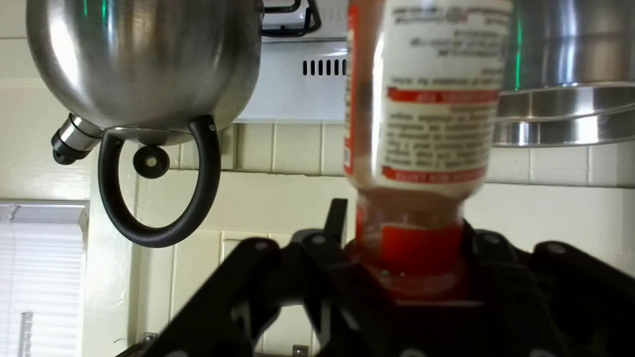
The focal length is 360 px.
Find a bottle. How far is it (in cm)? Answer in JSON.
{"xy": [428, 45], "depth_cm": 9.3}
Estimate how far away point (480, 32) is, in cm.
9.2
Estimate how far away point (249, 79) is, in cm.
33.3
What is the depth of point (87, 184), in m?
0.799
